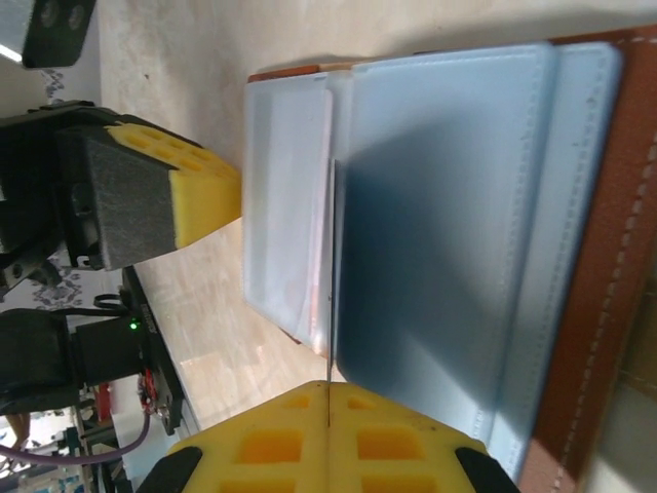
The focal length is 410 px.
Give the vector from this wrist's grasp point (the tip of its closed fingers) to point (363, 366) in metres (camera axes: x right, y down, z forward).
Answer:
(0.010, 0.000, 0.030)

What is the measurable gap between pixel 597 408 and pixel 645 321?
2.0cm

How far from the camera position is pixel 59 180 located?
0.552 feet

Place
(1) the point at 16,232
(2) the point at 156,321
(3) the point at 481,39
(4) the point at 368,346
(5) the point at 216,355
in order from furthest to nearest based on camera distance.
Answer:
(2) the point at 156,321 → (5) the point at 216,355 → (1) the point at 16,232 → (4) the point at 368,346 → (3) the point at 481,39

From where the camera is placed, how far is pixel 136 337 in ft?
1.318

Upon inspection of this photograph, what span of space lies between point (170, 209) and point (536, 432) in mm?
148

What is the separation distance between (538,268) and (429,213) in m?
0.028

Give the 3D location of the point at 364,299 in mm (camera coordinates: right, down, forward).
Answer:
(11, 14, 119)

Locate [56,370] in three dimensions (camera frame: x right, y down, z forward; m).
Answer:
(-0.236, 0.104, 0.347)

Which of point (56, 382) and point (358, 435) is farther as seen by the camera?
point (56, 382)

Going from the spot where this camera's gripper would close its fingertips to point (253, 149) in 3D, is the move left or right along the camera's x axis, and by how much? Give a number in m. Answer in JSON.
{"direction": "left", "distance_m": 0.032}

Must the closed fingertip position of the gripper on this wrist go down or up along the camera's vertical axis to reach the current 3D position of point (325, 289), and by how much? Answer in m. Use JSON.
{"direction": "up", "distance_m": 0.023}

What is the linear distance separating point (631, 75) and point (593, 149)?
1.3 cm

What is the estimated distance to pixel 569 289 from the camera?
0.077 meters

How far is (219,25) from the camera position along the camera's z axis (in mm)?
203

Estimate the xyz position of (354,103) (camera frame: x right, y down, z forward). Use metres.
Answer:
(0.007, -0.042, 0.114)

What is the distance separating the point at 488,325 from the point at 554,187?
0.106 feet

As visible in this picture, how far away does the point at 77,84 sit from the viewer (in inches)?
20.51

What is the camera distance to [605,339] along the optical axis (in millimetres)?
75

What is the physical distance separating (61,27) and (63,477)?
12.223 ft

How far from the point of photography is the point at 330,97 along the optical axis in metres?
0.122

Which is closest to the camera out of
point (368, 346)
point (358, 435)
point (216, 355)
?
point (358, 435)

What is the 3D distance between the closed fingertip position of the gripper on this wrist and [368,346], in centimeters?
3.0

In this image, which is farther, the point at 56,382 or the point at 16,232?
the point at 56,382

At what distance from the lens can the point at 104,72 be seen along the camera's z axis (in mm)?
465

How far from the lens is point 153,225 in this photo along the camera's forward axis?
0.169 metres

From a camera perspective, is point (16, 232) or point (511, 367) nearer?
point (511, 367)
